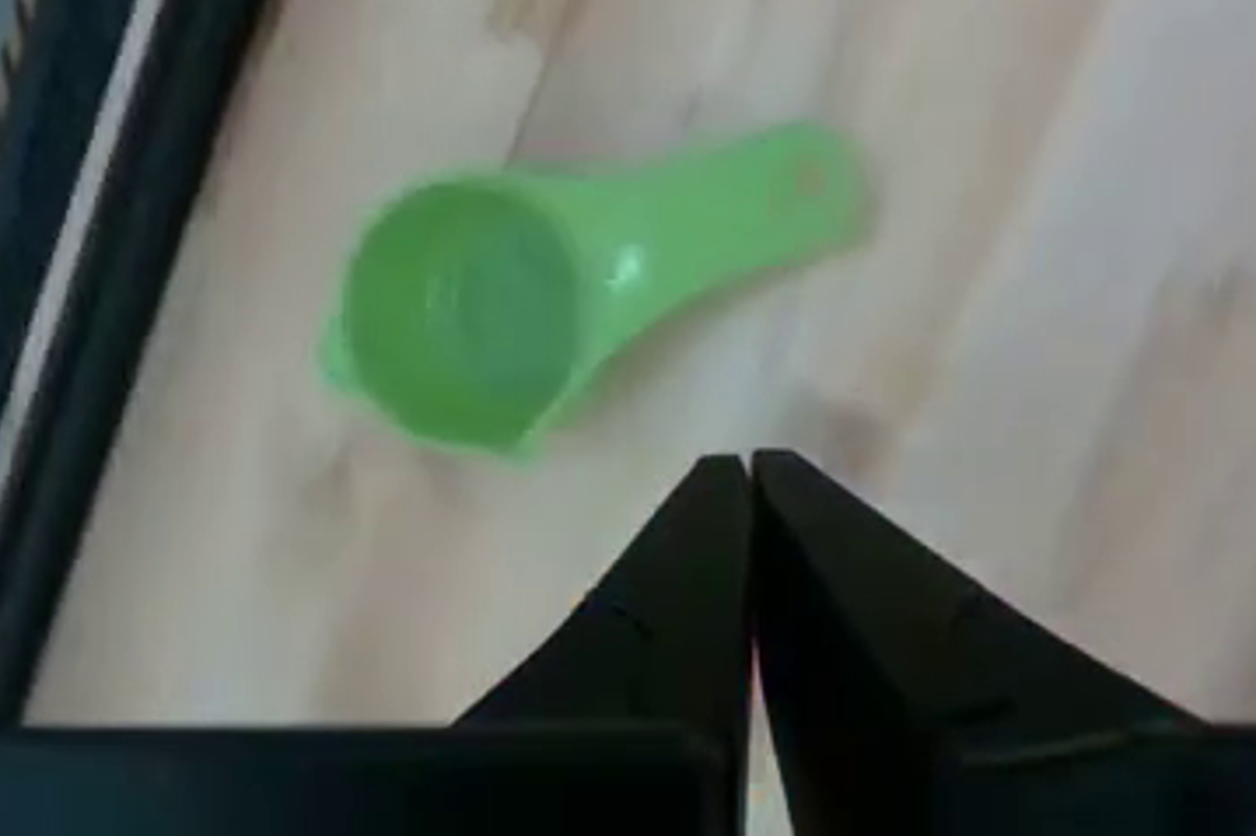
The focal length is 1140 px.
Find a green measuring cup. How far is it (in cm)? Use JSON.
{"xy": [523, 271], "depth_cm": 29.5}
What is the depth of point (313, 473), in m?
0.35
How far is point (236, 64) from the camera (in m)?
0.35
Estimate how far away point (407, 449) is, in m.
0.34
